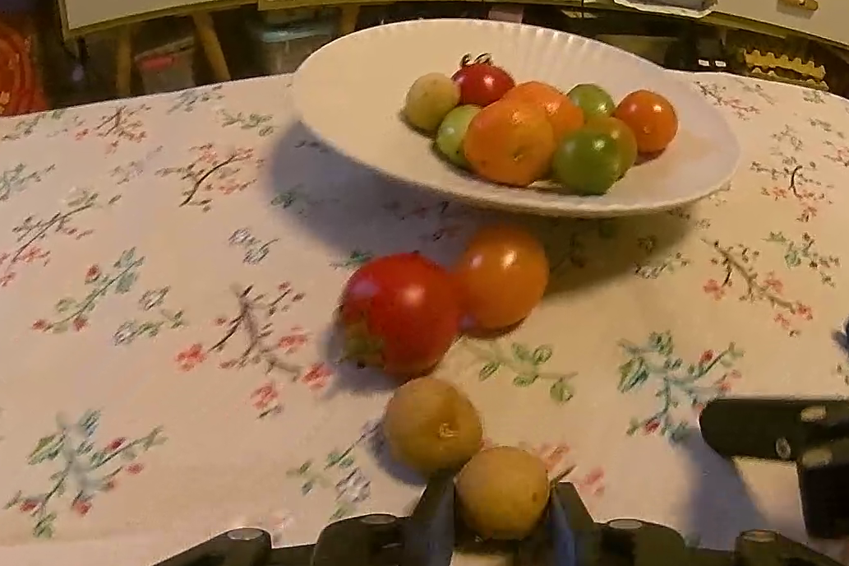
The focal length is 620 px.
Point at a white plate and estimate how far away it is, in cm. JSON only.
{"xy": [371, 120], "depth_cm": 26.1}
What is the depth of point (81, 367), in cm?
17.7
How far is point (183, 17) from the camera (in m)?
0.902
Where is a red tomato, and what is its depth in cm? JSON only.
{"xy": [400, 312], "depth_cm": 17.7}
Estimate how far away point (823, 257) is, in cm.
27.0
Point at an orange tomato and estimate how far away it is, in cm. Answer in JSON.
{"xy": [503, 276], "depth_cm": 20.1}
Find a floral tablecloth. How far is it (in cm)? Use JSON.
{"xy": [107, 285], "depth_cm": 20.5}
